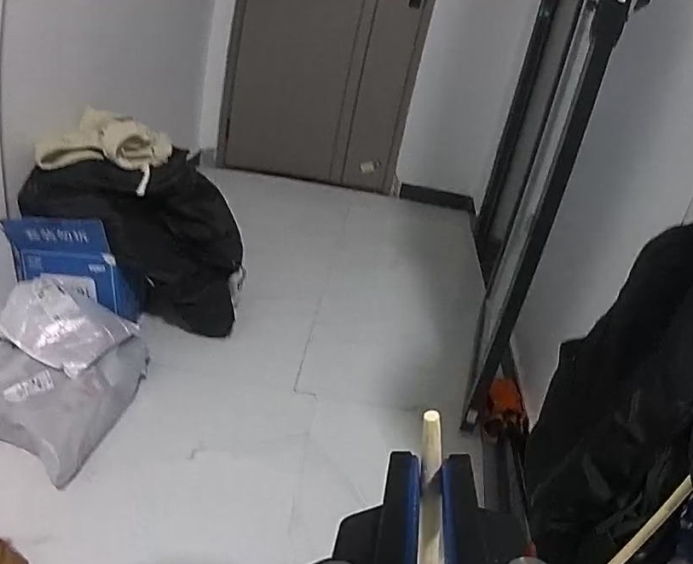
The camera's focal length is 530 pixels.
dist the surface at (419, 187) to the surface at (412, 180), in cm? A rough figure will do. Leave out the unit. 5
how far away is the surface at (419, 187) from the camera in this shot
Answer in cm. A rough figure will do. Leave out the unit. 245
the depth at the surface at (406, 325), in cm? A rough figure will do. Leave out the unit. 152
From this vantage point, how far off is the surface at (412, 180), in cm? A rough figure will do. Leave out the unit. 244
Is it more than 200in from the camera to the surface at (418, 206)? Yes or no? No.
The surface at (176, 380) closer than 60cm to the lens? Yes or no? No.
